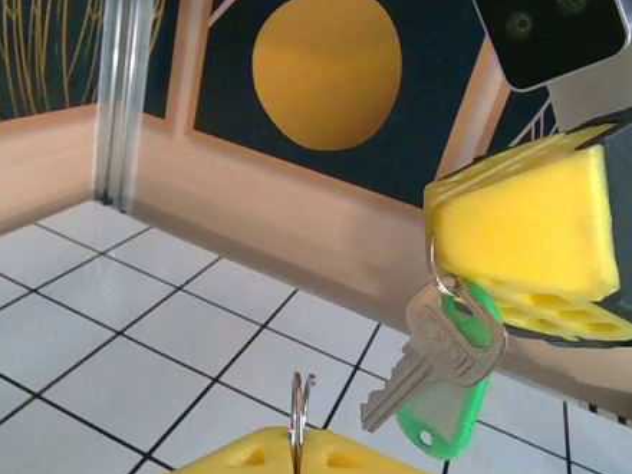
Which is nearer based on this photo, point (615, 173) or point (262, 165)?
point (615, 173)

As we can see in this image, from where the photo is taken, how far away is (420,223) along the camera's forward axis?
672 millimetres

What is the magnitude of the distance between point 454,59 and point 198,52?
0.303 m

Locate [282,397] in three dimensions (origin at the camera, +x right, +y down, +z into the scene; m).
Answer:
(-0.029, 0.137, 0.482)

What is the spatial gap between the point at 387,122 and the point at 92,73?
36.5 cm

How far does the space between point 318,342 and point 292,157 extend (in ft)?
0.797

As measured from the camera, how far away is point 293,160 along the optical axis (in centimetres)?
69.8

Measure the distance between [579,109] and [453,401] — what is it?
0.122 metres

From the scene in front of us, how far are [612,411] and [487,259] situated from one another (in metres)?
0.604

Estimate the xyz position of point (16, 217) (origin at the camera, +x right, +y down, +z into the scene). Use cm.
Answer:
(-34.7, -2.3, 63.9)

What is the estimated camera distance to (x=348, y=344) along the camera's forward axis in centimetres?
57.8

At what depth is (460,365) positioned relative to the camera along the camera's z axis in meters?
0.133

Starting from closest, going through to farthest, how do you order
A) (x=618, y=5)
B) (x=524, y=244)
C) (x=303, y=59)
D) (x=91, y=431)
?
(x=524, y=244) → (x=618, y=5) → (x=91, y=431) → (x=303, y=59)

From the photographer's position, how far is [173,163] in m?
0.755

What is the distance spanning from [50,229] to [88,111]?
16.8 cm

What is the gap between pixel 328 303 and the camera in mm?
638

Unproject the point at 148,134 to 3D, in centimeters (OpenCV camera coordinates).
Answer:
(-22.4, -13.7, 75.3)

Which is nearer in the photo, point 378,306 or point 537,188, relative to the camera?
point 537,188

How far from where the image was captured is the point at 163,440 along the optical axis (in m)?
0.407

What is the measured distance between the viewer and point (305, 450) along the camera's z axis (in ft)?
0.266

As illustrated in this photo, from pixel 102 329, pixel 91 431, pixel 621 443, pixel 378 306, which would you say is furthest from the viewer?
pixel 378 306

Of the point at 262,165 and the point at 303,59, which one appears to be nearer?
the point at 303,59

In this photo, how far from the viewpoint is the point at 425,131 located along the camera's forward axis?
63.5 cm
